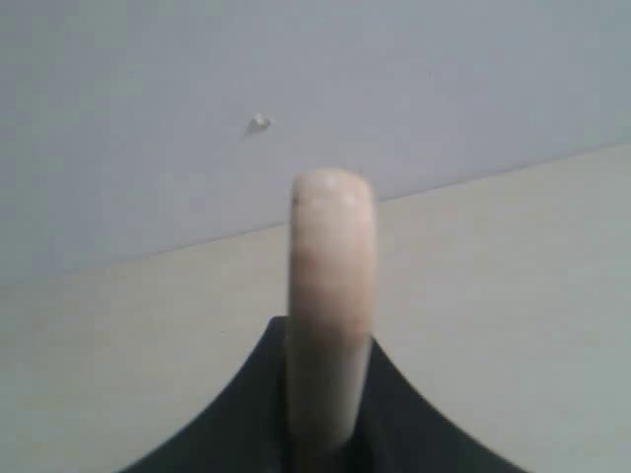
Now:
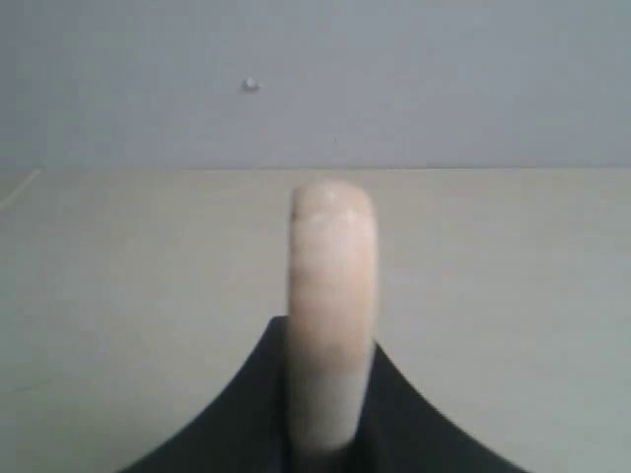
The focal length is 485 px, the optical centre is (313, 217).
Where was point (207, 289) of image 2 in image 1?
hidden
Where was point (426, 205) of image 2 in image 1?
[481, 203]
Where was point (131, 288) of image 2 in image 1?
[139, 390]
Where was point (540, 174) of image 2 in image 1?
[581, 150]
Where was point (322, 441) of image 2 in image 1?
moved
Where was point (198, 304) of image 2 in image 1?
hidden
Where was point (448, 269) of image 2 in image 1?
[553, 250]
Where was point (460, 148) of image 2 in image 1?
[498, 138]
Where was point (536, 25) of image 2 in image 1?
out of view
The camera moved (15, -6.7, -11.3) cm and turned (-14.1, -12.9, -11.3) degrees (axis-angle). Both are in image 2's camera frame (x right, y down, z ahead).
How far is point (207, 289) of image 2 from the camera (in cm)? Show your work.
Match in image 1: hidden, so can't triangulate
Estimated depth ≈ 53.5 cm
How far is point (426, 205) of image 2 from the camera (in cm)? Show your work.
Match in image 1: (481, 203)
Lens distortion: small
Corrected for the turn = (481, 203) rotated by (14.1, 12.9, 11.3) degrees = (636, 123)
Shift in x = 636 − 426 = 210 px
Pixels from centre = 636 − 313 = 323 px
Depth = (focal length × move right − pixels from centre × move ahead) / shift = (485 × 15 − 323 × (-11.3)) / 210 = (7275 − (-3649.9)) / 210 = 10924.9 / 210 = 52.0 cm
